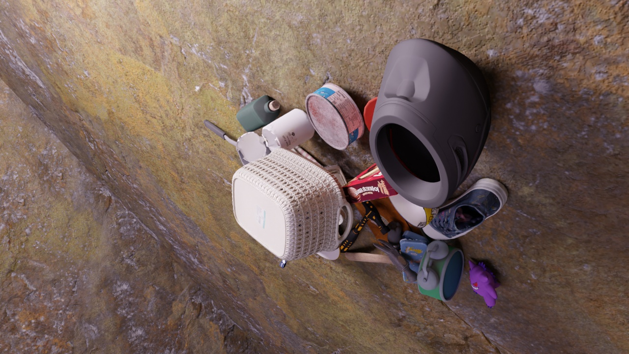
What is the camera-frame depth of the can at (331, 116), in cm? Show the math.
Edges: (316, 90), (353, 142)
Real size across the view ≈ 12.9 cm
Size in pixels = sqrt((353 - 316)^2 + (142 - 90)^2) = 64 px
Focal length ≈ 450 px
Depth = focal length * real size / size in pixels = 450 * 12.9 / 64 = 90.7 cm
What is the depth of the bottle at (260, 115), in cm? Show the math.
Edges: (241, 125), (277, 101)
Real size across the view ≈ 10.2 cm
Size in pixels = sqrt((277 - 241)^2 + (125 - 101)^2) = 43 px
Depth = focal length * real size / size in pixels = 450 * 10.2 / 43 = 106.7 cm
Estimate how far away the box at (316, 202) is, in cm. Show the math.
Edges: (309, 159), (310, 243)
Real size across the view ≈ 18.7 cm
Size in pixels = sqrt((310 - 309)^2 + (243 - 159)^2) = 84 px
Depth = focal length * real size / size in pixels = 450 * 18.7 / 84 = 100.2 cm
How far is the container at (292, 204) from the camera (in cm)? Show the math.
Edges: (232, 205), (351, 206)
Real size across the view ≈ 23.9 cm
Size in pixels = sqrt((351 - 232)^2 + (206 - 205)^2) = 119 px
Depth = focal length * real size / size in pixels = 450 * 23.9 / 119 = 90.4 cm
